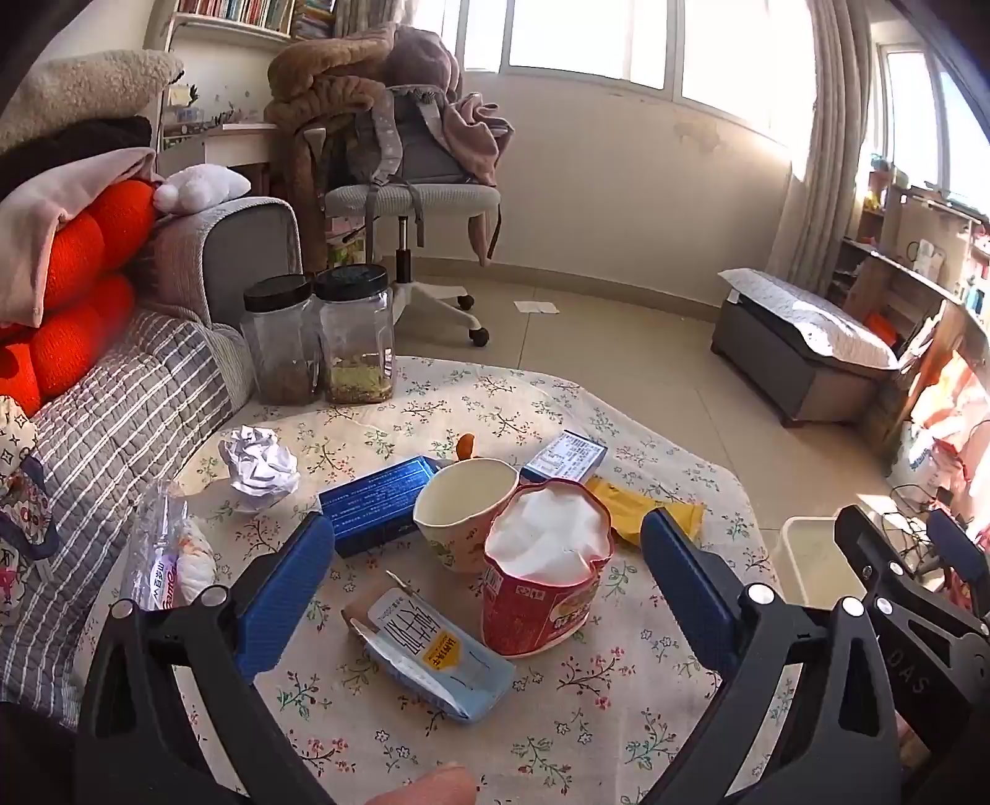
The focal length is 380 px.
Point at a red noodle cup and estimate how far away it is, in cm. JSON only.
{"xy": [544, 588], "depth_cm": 20.0}
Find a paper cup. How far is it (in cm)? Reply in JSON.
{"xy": [461, 514], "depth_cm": 26.4}
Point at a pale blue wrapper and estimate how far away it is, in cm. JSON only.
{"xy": [427, 650], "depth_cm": 21.7}
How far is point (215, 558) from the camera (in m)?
0.27
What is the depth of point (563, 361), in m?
1.17
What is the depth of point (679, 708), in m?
0.19
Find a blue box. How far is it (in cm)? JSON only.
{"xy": [377, 501], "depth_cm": 30.1}
